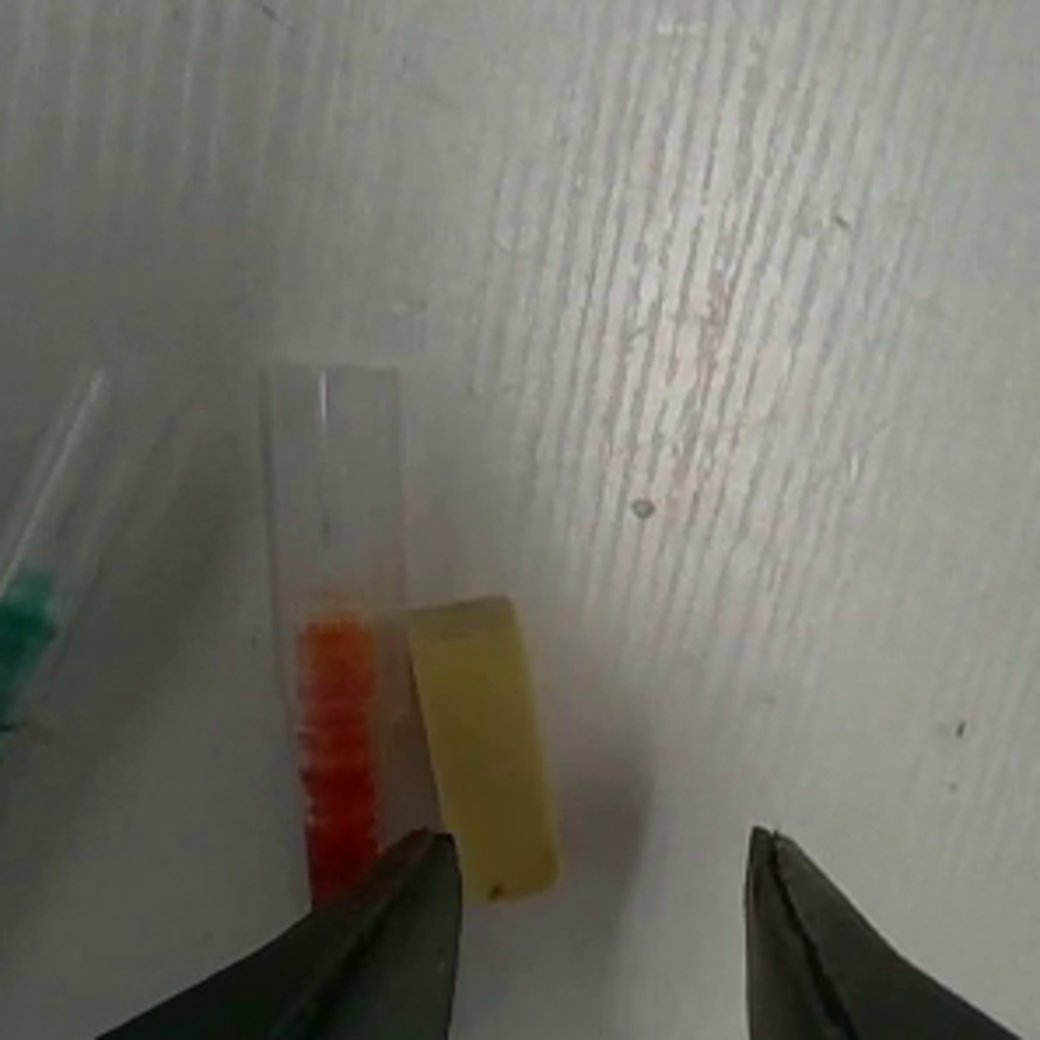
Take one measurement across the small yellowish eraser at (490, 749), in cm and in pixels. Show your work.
Real size ~ 1.3 cm
Edges: (432, 760), (542, 741)
Apparent size = sqrt((542 - 432)**2 + (760 - 741)**2) = 112 px
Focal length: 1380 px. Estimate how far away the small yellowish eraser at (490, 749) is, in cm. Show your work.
Distance from the camera = focal length * real size / apparent size = 1380 * 1.3 / 112 = 16.0 cm
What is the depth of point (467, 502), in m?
0.17
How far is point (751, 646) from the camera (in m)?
0.18
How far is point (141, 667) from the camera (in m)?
0.17
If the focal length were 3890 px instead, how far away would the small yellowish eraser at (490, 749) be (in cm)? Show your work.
Distance from the camera = focal length * real size / apparent size = 3890 * 1.3 / 112 = 45.2 cm
